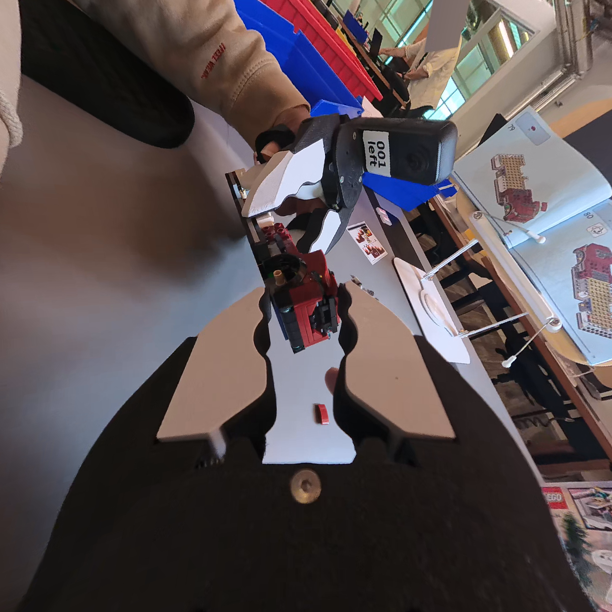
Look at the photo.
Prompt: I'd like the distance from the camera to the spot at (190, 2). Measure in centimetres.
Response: Its depth is about 24 cm.

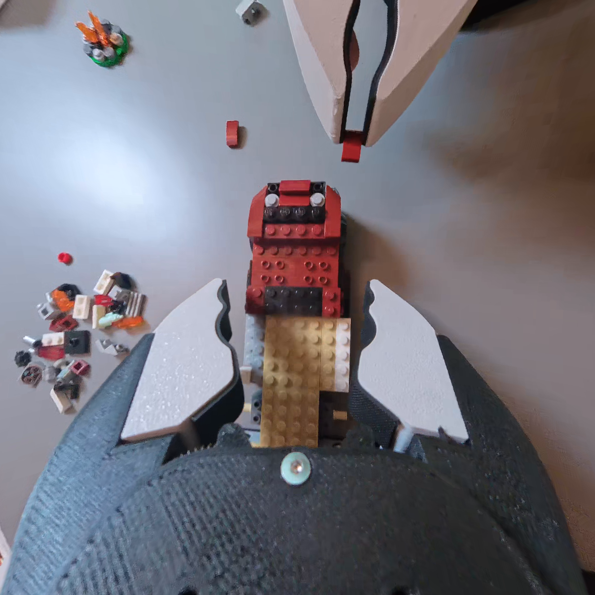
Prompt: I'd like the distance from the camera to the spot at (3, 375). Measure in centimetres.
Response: Its depth is about 18 cm.

